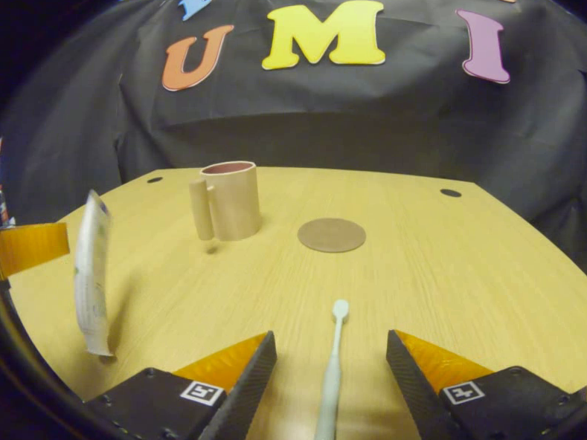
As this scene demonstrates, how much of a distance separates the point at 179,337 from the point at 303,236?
0.200 metres

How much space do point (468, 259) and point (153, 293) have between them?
362mm

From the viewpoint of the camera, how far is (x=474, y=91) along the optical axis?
15.48 inches

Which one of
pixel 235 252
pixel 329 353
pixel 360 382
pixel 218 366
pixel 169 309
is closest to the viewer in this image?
pixel 218 366

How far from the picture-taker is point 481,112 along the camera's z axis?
16.27 inches

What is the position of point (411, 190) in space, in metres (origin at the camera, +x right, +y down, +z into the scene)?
(0.249, -0.074, 0.462)

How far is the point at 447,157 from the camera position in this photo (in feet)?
1.697

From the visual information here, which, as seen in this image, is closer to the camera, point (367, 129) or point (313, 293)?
point (313, 293)

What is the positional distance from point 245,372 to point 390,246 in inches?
9.25

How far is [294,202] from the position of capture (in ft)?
1.368

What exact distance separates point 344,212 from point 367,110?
1.213 ft

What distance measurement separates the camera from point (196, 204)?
9.98 inches

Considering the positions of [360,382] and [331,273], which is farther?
[331,273]

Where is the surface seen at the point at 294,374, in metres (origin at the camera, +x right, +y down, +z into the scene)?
(-0.005, 0.118, 0.130)

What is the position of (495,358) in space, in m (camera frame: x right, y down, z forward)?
(0.150, 0.124, 0.101)

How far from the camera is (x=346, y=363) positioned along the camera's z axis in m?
0.135

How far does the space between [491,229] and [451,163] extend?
12.50 inches

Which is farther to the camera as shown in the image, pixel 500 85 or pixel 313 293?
pixel 500 85

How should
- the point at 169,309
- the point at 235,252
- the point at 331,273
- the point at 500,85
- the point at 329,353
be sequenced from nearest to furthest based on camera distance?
the point at 329,353, the point at 169,309, the point at 331,273, the point at 235,252, the point at 500,85

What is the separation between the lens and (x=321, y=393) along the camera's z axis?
0.372ft

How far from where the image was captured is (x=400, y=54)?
430mm

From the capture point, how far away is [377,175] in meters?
0.581

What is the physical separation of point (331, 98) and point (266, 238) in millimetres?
480
